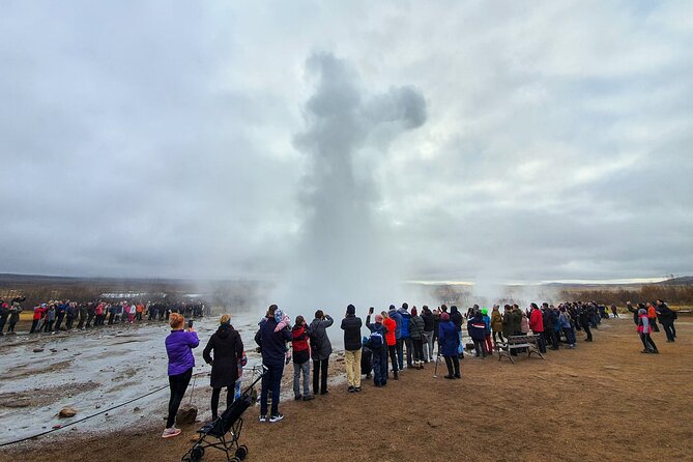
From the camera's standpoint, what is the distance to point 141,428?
6.23m

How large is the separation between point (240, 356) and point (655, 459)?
6703mm

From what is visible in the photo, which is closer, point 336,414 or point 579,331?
point 336,414

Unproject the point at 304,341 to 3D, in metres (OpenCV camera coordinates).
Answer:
(-0.97, 2.52, 7.18)

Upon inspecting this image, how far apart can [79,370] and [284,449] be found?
11036 millimetres

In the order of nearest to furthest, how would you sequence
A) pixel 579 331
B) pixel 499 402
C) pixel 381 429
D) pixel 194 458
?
pixel 194 458 < pixel 381 429 < pixel 499 402 < pixel 579 331

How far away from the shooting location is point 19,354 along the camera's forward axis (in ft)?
47.4

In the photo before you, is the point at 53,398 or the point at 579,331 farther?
the point at 579,331

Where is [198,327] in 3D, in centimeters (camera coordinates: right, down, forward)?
(-1244, 813, 2638)

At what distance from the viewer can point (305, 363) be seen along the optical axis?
7309 mm

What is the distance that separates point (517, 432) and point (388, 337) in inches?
161

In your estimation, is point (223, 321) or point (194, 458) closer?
point (194, 458)

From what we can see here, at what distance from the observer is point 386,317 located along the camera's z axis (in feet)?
30.4

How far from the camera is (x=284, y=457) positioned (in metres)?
4.76

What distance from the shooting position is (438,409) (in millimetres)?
6562

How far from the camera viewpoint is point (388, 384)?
8578 mm

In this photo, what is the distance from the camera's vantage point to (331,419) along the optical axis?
20.5 feet

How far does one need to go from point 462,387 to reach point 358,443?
13.1ft

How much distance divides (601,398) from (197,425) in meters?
8.45

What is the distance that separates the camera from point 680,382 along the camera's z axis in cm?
773

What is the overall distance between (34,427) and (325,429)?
6.08 metres

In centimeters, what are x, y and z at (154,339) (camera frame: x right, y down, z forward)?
(-1217, 687, 1995)

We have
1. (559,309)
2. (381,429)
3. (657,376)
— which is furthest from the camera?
(559,309)
